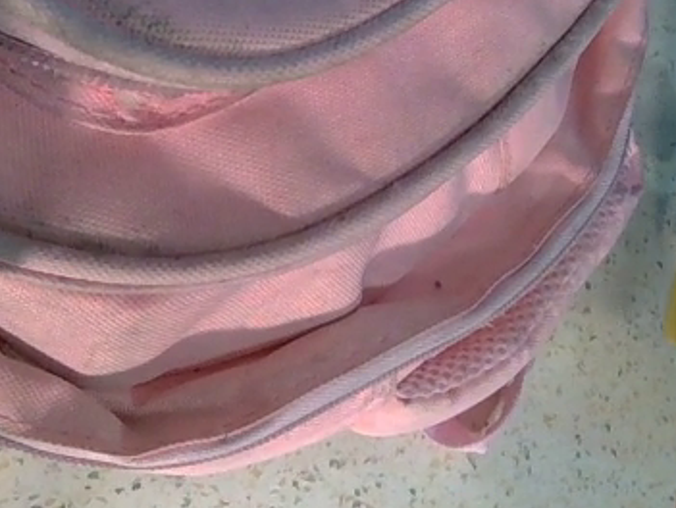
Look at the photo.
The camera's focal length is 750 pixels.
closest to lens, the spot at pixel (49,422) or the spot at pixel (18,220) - The spot at pixel (18,220)
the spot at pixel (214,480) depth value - 8.8 in
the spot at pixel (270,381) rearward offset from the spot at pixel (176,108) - 1.4 in
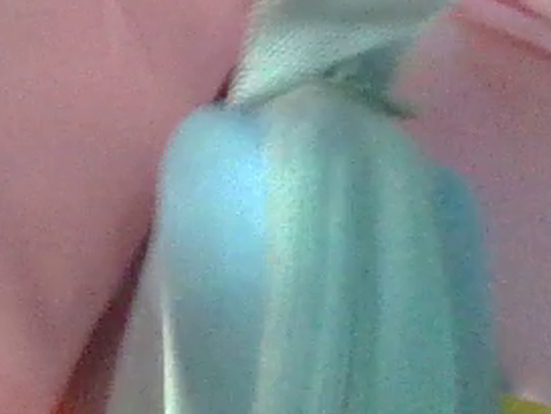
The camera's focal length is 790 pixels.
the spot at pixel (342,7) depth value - 4.1 in
